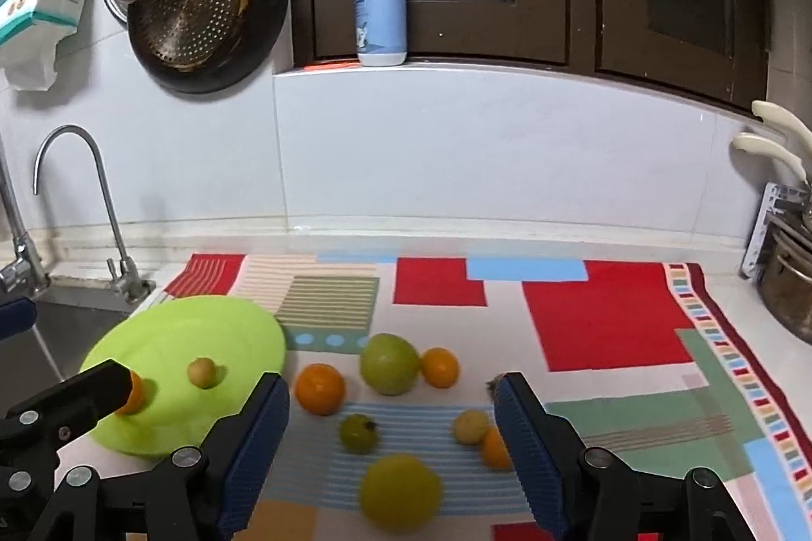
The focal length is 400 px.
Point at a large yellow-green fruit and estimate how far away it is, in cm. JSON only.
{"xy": [402, 492], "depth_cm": 20.3}
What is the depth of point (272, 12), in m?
0.366
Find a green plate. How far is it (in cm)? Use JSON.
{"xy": [233, 332], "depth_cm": 38.2}
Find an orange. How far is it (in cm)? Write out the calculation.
Position in the image: (320, 387)
Edges: (319, 363), (319, 415)
Apparent size = 415 - 363 = 52 px
Physical size ≈ 4.1 cm
Depth = focal length × physical size / apparent size = 400 × 4.1 / 52 = 31.5 cm
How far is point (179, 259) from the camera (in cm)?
54.0
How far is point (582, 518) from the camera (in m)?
0.060
